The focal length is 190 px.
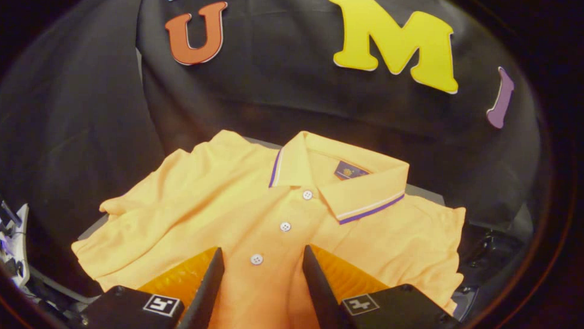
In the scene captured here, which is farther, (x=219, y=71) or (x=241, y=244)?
(x=219, y=71)

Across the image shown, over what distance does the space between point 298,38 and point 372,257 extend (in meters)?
0.584

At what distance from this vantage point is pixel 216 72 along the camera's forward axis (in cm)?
57.1

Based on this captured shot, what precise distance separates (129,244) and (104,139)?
2.475 feet

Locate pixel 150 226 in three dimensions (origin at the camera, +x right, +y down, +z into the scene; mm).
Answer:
(-127, 63, 132)

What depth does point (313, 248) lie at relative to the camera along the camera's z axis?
12.6 centimetres

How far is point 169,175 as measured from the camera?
199 mm

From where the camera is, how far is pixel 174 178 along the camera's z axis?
195 mm

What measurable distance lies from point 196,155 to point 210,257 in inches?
6.62

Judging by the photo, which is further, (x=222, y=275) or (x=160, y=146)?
(x=160, y=146)

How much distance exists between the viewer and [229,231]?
0.142 meters

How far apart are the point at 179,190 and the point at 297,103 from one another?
1.604 feet

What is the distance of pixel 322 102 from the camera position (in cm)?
55.0

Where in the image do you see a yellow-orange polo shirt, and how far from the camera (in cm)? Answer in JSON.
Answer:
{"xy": [237, 211], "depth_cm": 16.1}

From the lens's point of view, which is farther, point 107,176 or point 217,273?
point 107,176

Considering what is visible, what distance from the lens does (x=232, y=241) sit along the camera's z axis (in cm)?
13.4

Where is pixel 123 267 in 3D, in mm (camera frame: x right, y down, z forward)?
(-136, 97, 88)

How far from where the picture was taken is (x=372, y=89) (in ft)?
1.548
